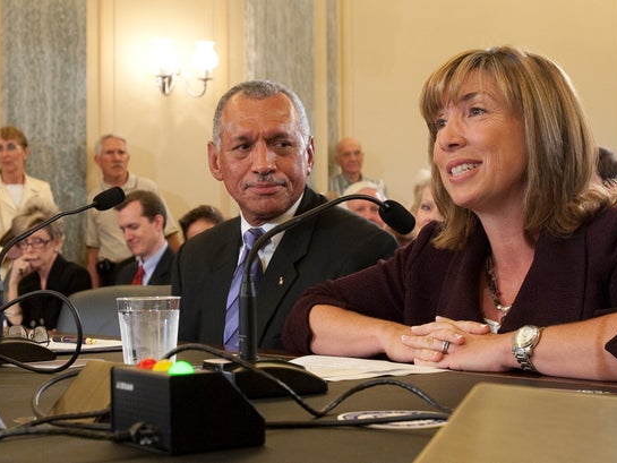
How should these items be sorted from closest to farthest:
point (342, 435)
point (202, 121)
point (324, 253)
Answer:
point (342, 435) → point (324, 253) → point (202, 121)

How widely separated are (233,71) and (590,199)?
19.5 ft

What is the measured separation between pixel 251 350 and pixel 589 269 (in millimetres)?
894

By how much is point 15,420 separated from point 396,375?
664 millimetres

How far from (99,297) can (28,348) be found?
1373 millimetres

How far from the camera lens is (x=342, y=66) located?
8.78 meters

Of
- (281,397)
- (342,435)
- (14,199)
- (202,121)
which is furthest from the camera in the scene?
(202,121)

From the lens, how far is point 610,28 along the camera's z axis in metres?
8.82

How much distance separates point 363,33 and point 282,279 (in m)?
6.35

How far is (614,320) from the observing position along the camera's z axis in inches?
71.0

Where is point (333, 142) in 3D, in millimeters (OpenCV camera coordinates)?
(204, -733, 8542)

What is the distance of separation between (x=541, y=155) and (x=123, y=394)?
1.36 m

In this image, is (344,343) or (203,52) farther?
(203,52)

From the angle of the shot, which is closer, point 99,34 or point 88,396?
point 88,396

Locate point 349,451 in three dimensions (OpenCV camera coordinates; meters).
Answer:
(0.04, 0.21, 0.98)

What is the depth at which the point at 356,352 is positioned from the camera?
2172mm

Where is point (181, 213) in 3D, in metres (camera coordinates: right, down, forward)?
(-0.94, -0.13, 7.66)

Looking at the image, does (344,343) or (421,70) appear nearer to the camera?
(344,343)

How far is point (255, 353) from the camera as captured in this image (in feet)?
4.66

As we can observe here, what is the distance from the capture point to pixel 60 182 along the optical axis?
694 cm

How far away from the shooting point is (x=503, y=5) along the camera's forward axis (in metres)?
8.92

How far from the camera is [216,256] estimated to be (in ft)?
9.85

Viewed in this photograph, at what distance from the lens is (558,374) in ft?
5.85
